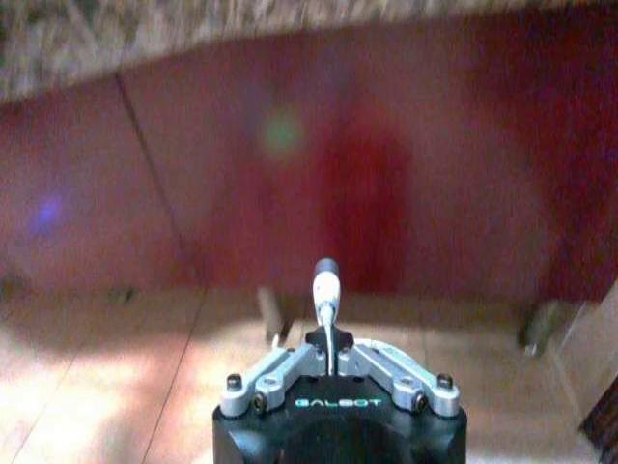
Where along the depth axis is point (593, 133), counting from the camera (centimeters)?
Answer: Somewhere near 41.6 cm.
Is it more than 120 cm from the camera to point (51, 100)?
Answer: no
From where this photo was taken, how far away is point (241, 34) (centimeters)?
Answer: Roughly 40.0 cm.
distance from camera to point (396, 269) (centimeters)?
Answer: Point (396, 269) sits about 58.3 cm away.
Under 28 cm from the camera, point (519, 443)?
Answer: no
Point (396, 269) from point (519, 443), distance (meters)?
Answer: Looks like 0.364 m.
